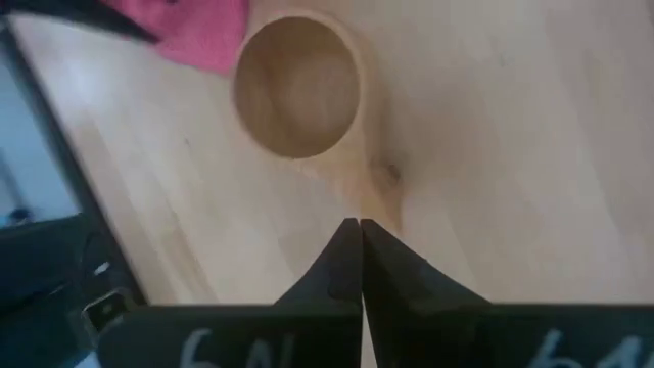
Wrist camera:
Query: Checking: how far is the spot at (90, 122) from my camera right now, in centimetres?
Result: 33.4 cm
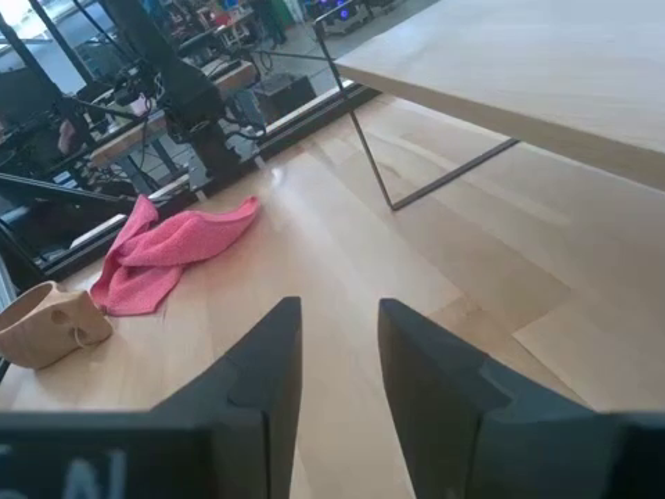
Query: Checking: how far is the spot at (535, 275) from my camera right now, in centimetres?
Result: 30.2 cm
